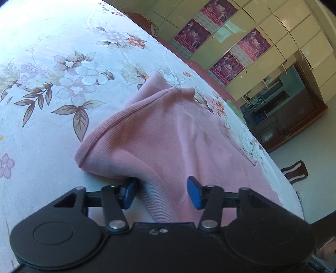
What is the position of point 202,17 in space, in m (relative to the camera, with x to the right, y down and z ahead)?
(0.579, -1.909, 1.755)

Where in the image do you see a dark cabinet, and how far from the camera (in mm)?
(289, 118), 2496 mm

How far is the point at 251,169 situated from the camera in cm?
33.0

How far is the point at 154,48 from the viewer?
0.395 meters

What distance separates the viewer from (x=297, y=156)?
2.065m

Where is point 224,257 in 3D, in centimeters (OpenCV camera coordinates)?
(2.1, 4.0, 4.1)

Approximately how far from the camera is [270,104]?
4.172 metres

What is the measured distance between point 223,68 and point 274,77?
1.171 m

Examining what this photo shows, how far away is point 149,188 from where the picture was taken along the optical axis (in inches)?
5.38

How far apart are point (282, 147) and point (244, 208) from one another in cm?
338.9

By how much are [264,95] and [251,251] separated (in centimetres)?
545.2

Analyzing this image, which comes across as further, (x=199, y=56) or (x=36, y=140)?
(x=199, y=56)

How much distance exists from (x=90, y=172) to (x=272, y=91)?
5724 millimetres

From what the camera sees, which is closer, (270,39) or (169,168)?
(169,168)

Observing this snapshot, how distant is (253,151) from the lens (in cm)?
47.3

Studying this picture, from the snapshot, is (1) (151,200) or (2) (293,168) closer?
(1) (151,200)

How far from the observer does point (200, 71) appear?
1.638 meters

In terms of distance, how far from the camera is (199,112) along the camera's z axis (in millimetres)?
306
